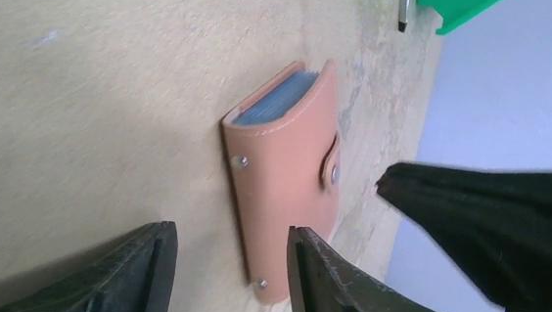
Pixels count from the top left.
Let me know the depth of the card holder located at x=284, y=191. In centimetres, please.
Around 18.5 cm

Camera-wise, the spot at x=289, y=177 or the spot at x=56, y=42, which is closer?
The spot at x=56, y=42

Looking at this photo, what's the depth of the spot at x=94, y=75? In centimetres, please.
Around 11.1 cm

in the picture how much farther away the spot at x=435, y=148 is than the spot at x=515, y=249
In centimetres, please.
Around 47.9 cm

